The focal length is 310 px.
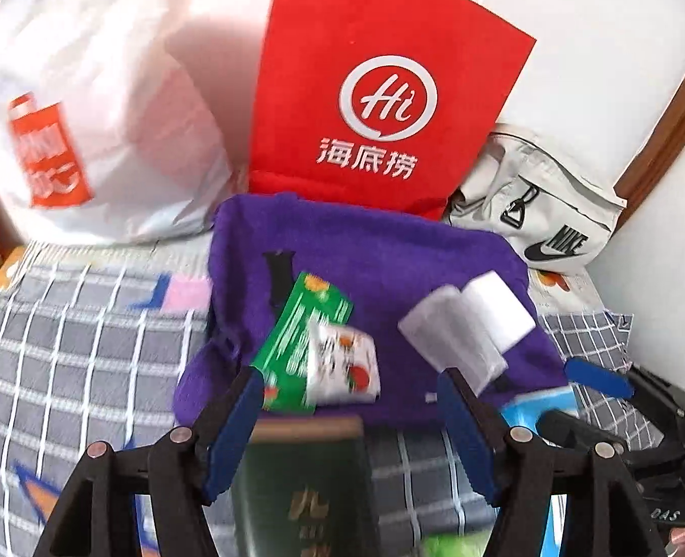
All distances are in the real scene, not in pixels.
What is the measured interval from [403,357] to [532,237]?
25.3cm

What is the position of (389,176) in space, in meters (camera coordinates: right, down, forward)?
(0.047, -0.104, 0.302)

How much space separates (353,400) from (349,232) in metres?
0.17

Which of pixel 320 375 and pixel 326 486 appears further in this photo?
pixel 320 375

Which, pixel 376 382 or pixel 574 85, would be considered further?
pixel 574 85

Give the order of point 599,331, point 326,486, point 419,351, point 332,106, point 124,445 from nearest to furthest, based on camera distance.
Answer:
1. point 326,486
2. point 124,445
3. point 332,106
4. point 419,351
5. point 599,331

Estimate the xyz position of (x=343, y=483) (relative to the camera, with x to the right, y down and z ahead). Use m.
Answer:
(0.000, 0.109, 0.140)

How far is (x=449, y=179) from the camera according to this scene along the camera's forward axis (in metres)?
0.31

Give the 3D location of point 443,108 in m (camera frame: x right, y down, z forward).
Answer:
(0.090, -0.155, 0.241)

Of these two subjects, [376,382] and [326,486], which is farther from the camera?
[376,382]

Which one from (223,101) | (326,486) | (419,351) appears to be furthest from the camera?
(223,101)

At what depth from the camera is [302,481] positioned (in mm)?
136

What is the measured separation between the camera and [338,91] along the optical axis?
22.7cm

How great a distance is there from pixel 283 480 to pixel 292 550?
4.0cm

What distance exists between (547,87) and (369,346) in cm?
44.5

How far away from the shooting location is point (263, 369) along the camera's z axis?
0.696 ft

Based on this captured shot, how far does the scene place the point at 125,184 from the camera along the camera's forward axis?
18.4 cm

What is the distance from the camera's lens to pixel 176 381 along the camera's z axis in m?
0.20

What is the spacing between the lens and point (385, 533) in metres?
0.17

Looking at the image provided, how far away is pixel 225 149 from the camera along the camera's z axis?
27.6 cm

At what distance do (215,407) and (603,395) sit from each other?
0.48 metres

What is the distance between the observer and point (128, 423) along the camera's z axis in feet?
0.55

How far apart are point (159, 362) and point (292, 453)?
133 millimetres
